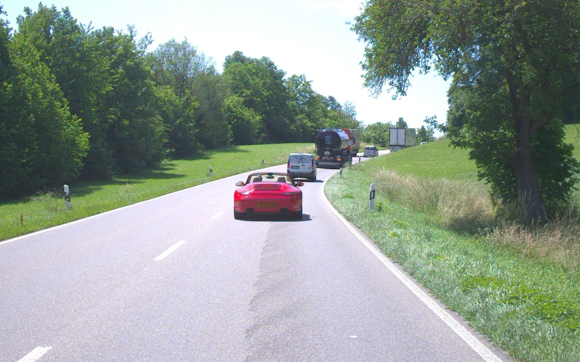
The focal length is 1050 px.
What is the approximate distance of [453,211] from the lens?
35.3 m

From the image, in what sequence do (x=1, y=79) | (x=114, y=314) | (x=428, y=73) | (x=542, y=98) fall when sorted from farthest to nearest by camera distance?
(x=1, y=79) → (x=428, y=73) → (x=542, y=98) → (x=114, y=314)

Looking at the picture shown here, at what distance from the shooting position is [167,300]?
1165 cm

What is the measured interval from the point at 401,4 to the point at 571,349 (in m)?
22.2

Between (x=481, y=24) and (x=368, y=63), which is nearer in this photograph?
(x=481, y=24)

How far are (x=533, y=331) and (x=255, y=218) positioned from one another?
20.0 m

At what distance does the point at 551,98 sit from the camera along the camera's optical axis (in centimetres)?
2644

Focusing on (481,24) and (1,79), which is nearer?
(481,24)

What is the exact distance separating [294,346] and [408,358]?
3.61 feet

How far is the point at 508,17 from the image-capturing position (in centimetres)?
2608

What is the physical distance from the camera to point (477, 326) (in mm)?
9636

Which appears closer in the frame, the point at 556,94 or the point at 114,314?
the point at 114,314

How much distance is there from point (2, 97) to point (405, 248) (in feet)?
205

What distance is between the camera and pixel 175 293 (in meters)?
12.3

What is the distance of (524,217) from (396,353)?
17132 mm

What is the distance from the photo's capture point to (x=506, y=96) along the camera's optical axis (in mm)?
29250

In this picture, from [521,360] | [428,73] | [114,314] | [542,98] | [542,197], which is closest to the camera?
[521,360]

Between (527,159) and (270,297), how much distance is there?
18.7 m

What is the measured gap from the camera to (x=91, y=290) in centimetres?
1260

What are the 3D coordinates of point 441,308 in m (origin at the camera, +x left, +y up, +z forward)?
(-1.58, -1.33, 10.94)

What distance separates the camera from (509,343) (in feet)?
27.8

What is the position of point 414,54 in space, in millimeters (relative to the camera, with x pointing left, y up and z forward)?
(-3391, 3412, 28414)

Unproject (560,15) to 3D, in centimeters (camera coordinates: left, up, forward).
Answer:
(-634, 386, 2451)
